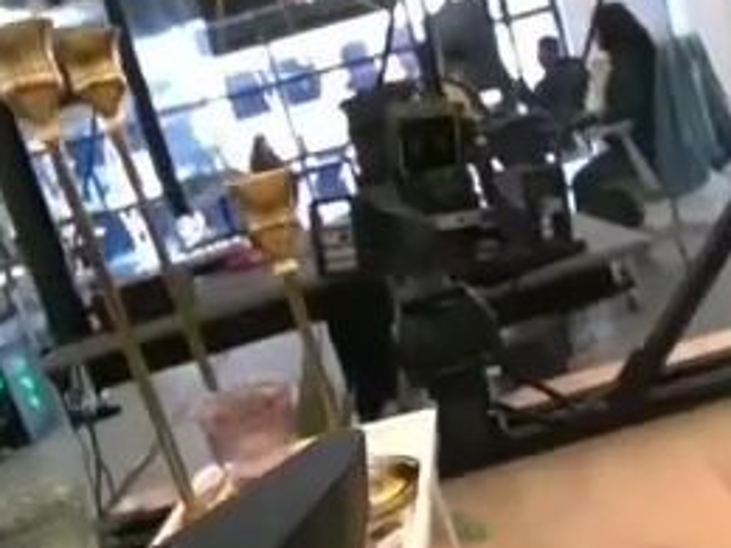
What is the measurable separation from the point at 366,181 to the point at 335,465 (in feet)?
1.934

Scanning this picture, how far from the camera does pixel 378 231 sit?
60.0cm

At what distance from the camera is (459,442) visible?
2.603 feet

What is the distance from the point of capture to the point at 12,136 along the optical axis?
1.185 meters

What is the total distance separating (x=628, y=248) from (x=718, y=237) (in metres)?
0.415

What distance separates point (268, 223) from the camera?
400mm

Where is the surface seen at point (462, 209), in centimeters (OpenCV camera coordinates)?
(6.8, -4.4, 62.3)

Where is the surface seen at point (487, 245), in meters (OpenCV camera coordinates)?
(0.086, -0.019, 0.623)

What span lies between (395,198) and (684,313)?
294mm

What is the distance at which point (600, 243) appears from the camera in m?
1.196

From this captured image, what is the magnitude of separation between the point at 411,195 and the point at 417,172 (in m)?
0.019

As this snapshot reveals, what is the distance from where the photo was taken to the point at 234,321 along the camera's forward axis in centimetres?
116.1

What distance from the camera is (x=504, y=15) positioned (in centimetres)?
482.3

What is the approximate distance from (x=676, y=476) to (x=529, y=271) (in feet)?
1.699

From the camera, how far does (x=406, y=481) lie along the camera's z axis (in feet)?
1.393

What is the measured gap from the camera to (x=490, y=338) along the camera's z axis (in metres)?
0.780

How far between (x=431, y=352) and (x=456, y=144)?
21.1 centimetres

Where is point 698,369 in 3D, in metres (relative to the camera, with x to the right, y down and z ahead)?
(0.306, 0.087, 0.803)
